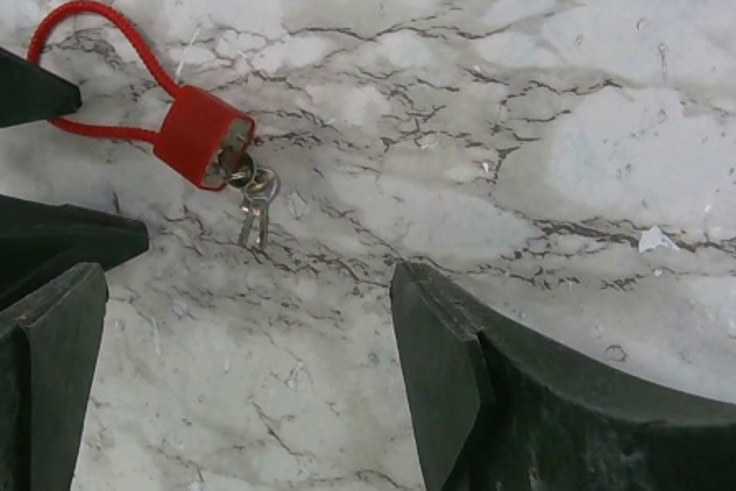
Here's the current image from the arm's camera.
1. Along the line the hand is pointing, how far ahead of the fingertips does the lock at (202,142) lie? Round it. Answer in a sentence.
The forward offset of the lock at (202,142) from the gripper's fingertips along the gripper's pointing direction is 10 cm.
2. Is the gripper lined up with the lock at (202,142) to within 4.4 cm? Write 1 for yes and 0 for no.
0
